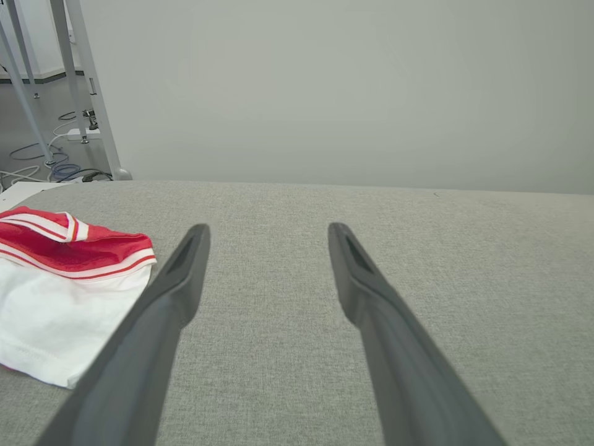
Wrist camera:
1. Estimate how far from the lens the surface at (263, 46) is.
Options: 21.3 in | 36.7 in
21.3 in
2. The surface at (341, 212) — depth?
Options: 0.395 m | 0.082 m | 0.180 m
0.395 m
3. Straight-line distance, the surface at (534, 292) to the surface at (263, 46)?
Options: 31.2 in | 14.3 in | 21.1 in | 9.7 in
21.1 in
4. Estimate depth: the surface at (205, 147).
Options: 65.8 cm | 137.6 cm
65.8 cm
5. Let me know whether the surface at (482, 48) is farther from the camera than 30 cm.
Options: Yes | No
Yes
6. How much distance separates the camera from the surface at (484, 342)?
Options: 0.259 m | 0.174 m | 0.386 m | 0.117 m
0.259 m
